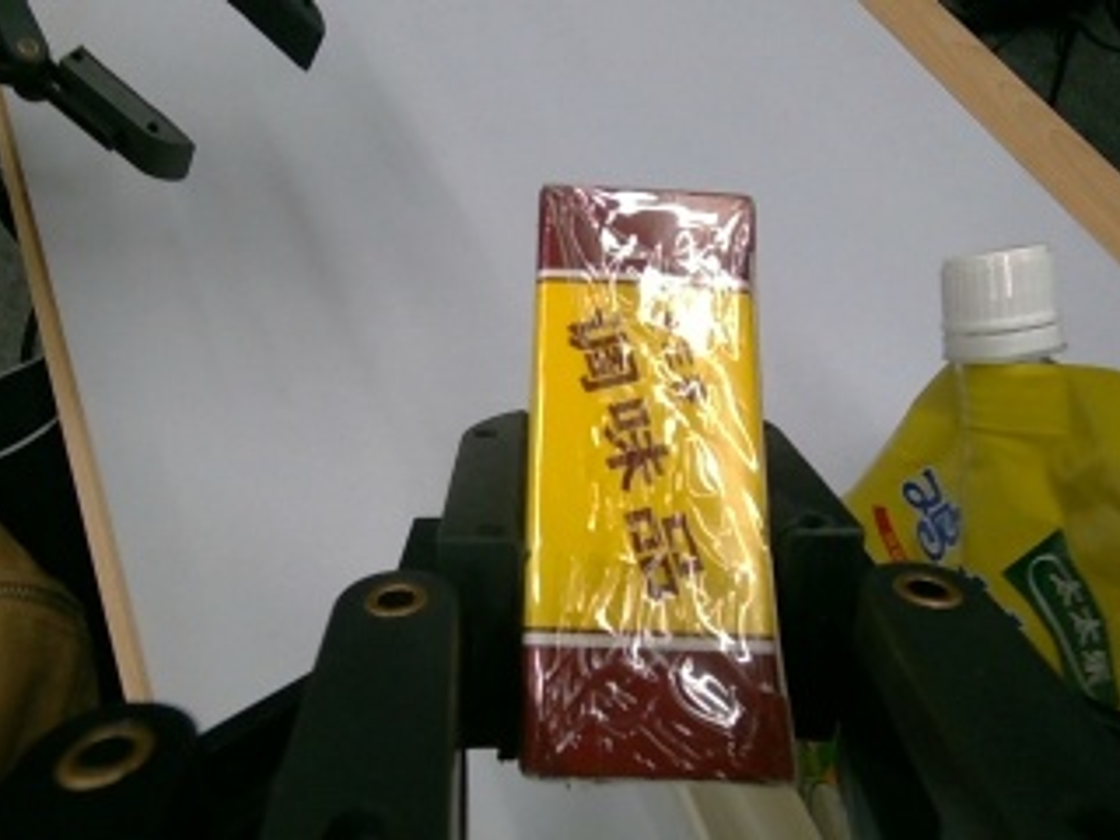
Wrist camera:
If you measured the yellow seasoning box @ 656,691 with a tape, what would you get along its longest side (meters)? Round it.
~0.06 meters

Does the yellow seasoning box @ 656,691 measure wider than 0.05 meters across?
no

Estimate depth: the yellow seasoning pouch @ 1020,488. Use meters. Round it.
~0.15 meters

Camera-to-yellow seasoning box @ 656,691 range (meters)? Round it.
~0.07 meters

